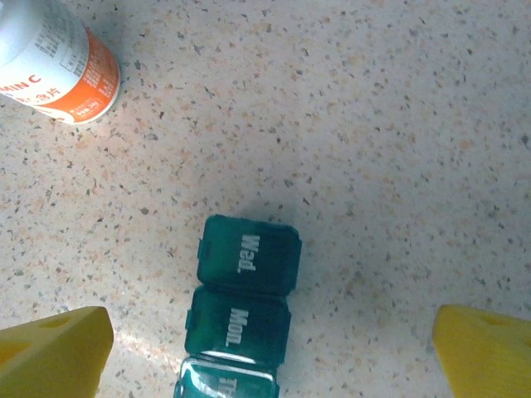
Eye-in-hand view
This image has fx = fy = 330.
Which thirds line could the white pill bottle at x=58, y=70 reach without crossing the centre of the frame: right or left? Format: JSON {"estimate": "left"}
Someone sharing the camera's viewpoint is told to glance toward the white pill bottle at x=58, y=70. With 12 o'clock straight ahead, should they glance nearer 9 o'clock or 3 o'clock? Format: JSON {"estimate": "9 o'clock"}
